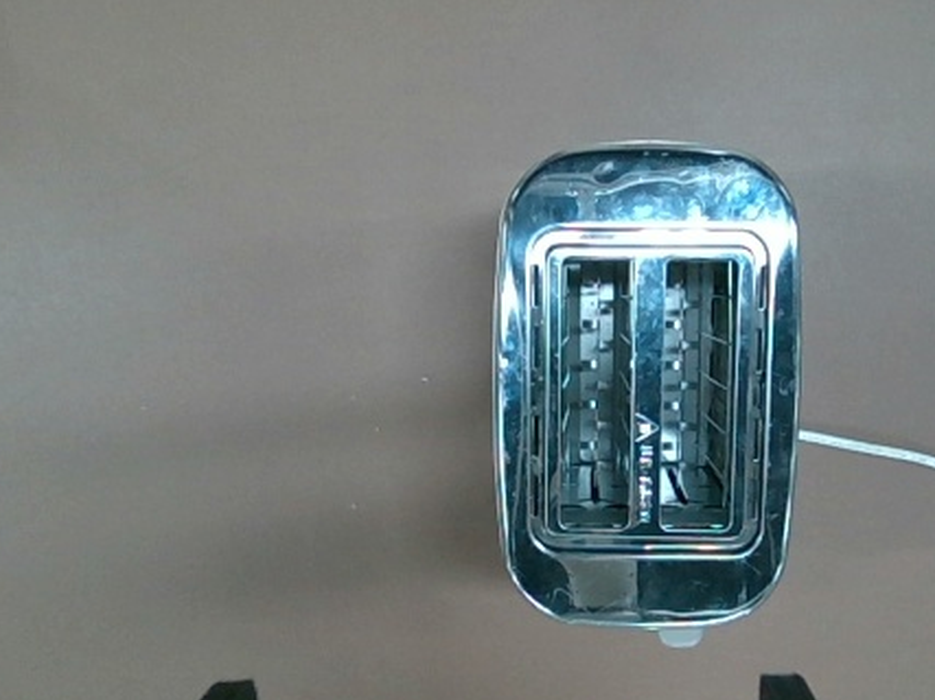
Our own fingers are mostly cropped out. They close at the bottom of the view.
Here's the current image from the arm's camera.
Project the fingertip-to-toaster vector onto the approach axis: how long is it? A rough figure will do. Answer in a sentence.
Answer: Ignoring sideways offset, the toaster is ahead of the fingertips along the tool axis by 26 cm.
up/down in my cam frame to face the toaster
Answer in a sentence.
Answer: Going by the hand-eye camera, the hand must shift toward the toaster up.
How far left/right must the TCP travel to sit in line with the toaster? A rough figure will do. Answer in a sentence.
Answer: Measured sideways from the fingers, the position of the toaster is 6 cm right.
